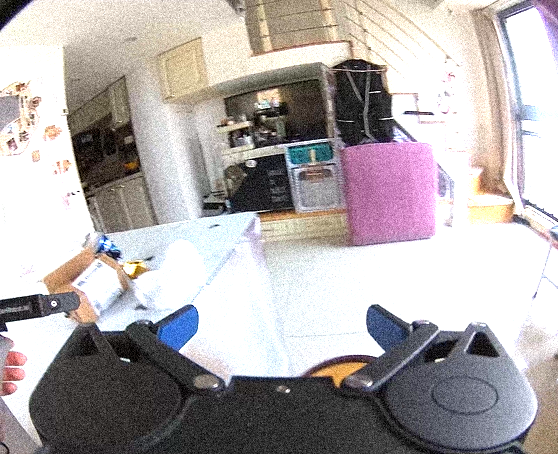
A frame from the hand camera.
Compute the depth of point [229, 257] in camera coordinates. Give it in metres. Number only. 0.48
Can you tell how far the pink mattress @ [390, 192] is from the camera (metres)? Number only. 1.81
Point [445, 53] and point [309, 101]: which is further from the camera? point [309, 101]
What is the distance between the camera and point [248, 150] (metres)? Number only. 2.15
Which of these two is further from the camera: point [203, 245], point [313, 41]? point [313, 41]
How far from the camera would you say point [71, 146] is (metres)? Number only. 1.13
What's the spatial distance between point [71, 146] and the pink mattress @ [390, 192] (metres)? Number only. 2.24
